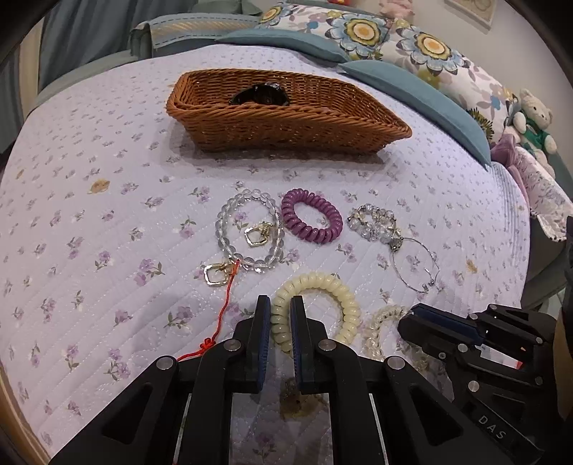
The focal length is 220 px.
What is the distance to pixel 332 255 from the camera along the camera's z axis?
15.9 cm

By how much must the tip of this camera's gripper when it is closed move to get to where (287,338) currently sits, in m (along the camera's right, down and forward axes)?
(0.003, 0.016, -0.017)

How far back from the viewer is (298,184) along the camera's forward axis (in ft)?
0.662

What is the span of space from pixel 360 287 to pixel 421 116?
2.337ft

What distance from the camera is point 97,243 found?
0.384 feet

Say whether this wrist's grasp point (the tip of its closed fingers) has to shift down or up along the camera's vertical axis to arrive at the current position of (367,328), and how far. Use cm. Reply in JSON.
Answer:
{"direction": "down", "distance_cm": 1.9}

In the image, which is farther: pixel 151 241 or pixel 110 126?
pixel 110 126

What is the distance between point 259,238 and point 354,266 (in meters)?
0.072

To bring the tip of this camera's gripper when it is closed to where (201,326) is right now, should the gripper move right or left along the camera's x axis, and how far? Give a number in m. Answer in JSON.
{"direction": "left", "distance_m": 0.044}

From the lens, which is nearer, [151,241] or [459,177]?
[151,241]

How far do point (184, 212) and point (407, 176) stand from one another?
0.913 feet

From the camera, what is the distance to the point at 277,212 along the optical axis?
0.172m

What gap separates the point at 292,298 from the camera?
0.392 ft

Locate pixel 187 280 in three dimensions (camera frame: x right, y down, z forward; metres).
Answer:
(-0.057, 0.021, 0.123)

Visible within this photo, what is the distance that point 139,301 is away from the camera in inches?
4.21

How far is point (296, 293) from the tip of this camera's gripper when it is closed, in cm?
1.1

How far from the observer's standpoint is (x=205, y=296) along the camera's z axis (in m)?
0.121

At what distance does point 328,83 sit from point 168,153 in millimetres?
290

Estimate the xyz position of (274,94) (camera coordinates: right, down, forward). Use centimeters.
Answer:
(-1.0, -17.9, 21.9)

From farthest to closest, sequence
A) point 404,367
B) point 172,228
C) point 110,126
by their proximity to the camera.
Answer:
point 110,126, point 172,228, point 404,367

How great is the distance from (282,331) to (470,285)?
0.675 ft

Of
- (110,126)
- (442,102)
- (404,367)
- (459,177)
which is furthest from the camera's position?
(442,102)

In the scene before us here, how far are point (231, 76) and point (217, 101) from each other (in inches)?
1.84

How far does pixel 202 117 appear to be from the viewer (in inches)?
5.88

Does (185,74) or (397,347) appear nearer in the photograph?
(397,347)

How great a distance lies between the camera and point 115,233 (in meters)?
0.126

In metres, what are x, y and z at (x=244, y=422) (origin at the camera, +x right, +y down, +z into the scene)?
(-0.019, 0.088, 0.083)
